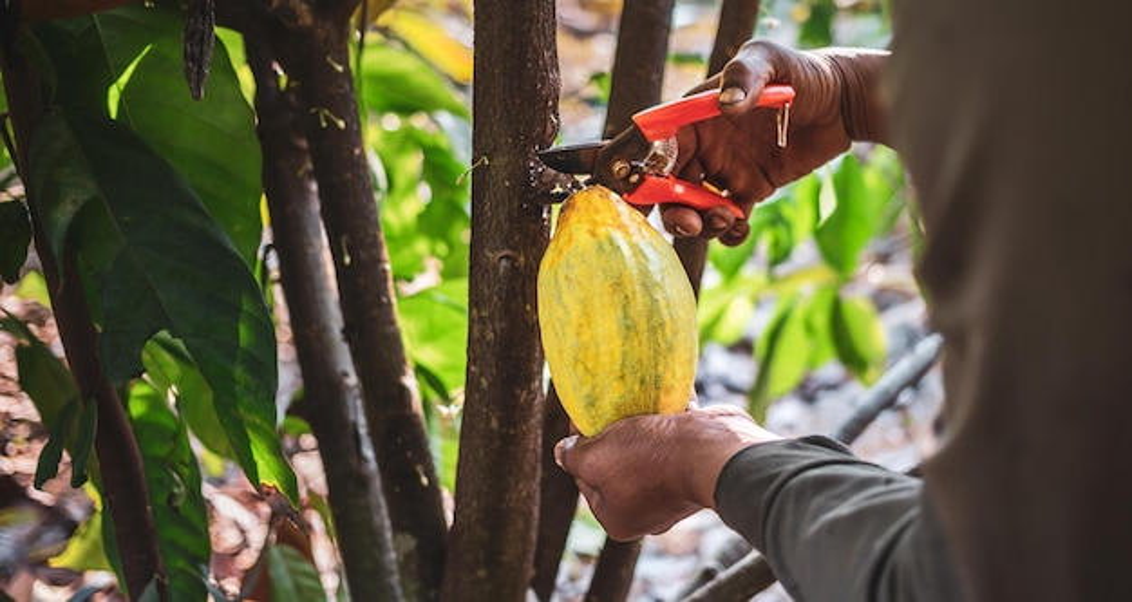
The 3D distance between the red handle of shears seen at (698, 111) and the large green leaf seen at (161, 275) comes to 1.4 ft.
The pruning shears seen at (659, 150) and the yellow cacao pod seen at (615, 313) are 0.6 ft apart.
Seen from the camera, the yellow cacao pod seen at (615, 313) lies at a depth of 5.1 ft.
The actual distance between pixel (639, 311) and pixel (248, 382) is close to 1.1 ft.
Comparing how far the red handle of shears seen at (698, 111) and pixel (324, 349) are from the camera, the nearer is the red handle of shears seen at (698, 111).
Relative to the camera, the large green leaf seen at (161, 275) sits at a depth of 5.5 ft.
